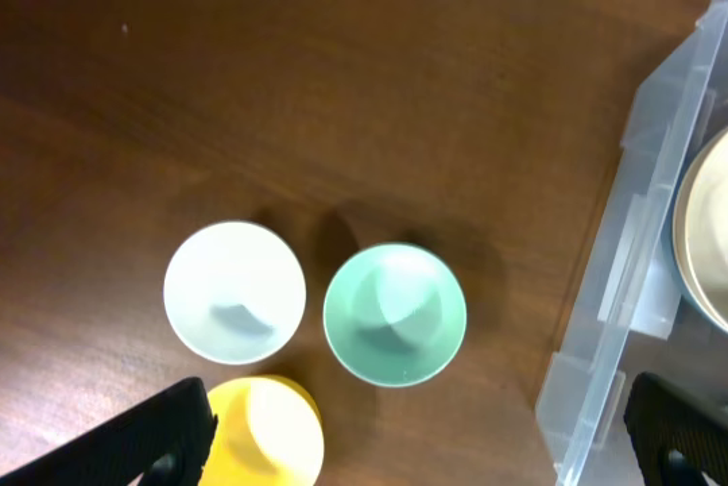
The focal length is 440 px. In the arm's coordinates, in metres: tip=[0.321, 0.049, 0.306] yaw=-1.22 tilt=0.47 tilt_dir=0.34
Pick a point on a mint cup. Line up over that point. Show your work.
Mint cup: pixel (394, 301)
Going straight down, the gripper lands at: (420, 286)
Offset right in the picture ≈ -0.025 m
Offset up in the picture ≈ -0.015 m
Picture right, in the arm's axes = (cos(yaw), sin(yaw)) = (cos(-1.22), sin(-1.22)) = (0.344, -0.939)
Picture up, in the arm's axes = (-sin(yaw), cos(yaw)) = (0.939, 0.344)
Move = offset right × picture right + offset up × picture up = -0.025 × (0.344, -0.939) + (-0.015) × (0.939, 0.344) = (-0.023, 0.018) m
Target = tip + move = (0.321, 0.049) + (-0.023, 0.018) = (0.298, 0.067) m
Length of the move = √((-0.023)² + 0.018²) = 0.029 m
Lined up before moving (within 0.02 m)? 0.029 ≥ 0.02, so no
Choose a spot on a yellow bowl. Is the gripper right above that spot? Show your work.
Yellow bowl: pixel (268, 439)
Going straight down, the gripper lands at: (420, 286)
Offset right in the picture ≈ -0.142 m
Offset up in the picture ≈ -0.147 m
Picture right, in the arm's axes = (cos(yaw), sin(yaw)) = (cos(-1.22), sin(-1.22)) = (0.344, -0.939)
Picture up, in the arm's axes = (-sin(yaw), cos(yaw)) = (0.939, 0.344)
Move = offset right × picture right + offset up × picture up = -0.142 × (0.344, -0.939) + (-0.147) × (0.939, 0.344) = (-0.187, 0.083) m
Target = tip + move = (0.321, 0.049) + (-0.187, 0.083) = (0.134, 0.132) m
Length of the move = √((-0.187)² + 0.083²) = 0.205 m
Lined up (within 0.02 m)? 0.205 ≥ 0.02, so no
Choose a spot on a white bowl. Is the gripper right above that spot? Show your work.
White bowl: pixel (236, 288)
Going straight down, the gripper lands at: (420, 286)
Offset right in the picture ≈ -0.173 m
Offset up in the picture ≈ -0.004 m
Picture right, in the arm's axes = (cos(yaw), sin(yaw)) = (cos(-1.22), sin(-1.22)) = (0.344, -0.939)
Picture up, in the arm's axes = (-sin(yaw), cos(yaw)) = (0.939, 0.344)
Move = offset right × picture right + offset up × picture up = -0.173 × (0.344, -0.939) + (-0.004) × (0.939, 0.344) = (-0.063, 0.161) m
Target = tip + move = (0.321, 0.049) + (-0.063, 0.161) = (0.258, 0.210) m
Length of the move = √((-0.063)² + 0.161²) = 0.173 m
Lined up (within 0.02 m)? 0.173 ≥ 0.02, so no
